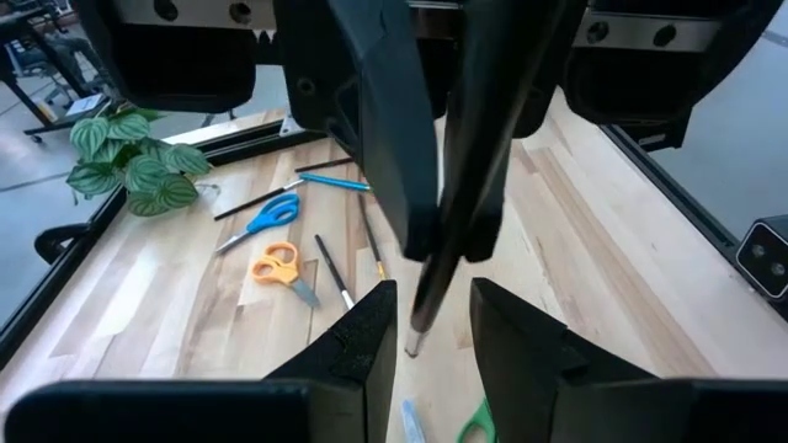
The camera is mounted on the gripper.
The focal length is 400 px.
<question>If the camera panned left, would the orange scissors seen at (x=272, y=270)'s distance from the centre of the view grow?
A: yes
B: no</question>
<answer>B</answer>
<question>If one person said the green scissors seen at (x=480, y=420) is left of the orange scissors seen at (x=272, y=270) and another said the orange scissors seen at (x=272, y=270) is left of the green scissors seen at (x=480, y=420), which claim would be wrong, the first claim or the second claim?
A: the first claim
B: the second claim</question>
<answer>A</answer>
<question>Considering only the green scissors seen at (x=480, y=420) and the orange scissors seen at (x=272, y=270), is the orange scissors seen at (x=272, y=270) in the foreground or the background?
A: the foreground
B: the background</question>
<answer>B</answer>
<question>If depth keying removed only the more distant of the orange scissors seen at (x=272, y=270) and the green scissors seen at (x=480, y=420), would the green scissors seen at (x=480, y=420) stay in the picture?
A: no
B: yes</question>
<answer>B</answer>
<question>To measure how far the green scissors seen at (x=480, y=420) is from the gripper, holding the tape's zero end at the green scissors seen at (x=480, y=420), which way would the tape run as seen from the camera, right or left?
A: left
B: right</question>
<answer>A</answer>
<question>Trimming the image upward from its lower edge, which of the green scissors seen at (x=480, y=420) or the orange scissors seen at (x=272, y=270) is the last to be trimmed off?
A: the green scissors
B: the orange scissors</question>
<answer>B</answer>
